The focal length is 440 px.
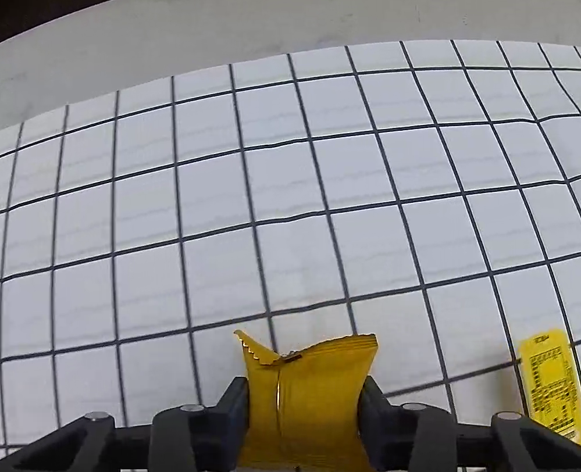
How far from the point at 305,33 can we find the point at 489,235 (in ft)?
0.578

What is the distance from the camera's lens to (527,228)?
0.209 meters

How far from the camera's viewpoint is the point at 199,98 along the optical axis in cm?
25.0

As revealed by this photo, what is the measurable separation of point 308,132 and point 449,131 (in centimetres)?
8.1

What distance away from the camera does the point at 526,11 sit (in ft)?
0.954

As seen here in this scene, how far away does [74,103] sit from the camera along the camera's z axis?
25.7cm

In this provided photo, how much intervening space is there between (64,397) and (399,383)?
0.157 m

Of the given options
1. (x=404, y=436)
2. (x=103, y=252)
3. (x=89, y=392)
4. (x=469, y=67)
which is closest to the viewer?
(x=404, y=436)

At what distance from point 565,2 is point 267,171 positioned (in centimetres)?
33.5

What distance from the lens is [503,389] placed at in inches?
6.85

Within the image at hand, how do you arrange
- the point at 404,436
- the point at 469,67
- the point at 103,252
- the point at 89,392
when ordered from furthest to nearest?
1. the point at 469,67
2. the point at 103,252
3. the point at 89,392
4. the point at 404,436

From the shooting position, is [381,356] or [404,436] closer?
[404,436]

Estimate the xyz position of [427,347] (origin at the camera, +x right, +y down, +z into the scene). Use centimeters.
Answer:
(6.2, 4.9, 18.4)

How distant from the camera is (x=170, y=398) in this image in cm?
17.8

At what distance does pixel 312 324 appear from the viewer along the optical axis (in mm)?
191

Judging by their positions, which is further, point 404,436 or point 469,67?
point 469,67

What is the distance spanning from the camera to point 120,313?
19.6 cm

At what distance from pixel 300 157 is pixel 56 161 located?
0.147 meters

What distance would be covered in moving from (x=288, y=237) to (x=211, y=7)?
200mm

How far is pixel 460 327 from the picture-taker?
18.8 centimetres

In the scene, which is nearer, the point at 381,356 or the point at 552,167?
the point at 381,356

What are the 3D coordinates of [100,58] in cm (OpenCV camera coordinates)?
(-13.6, -13.0, 27.4)

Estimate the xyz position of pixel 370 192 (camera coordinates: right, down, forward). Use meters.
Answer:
(0.040, -0.023, 0.219)
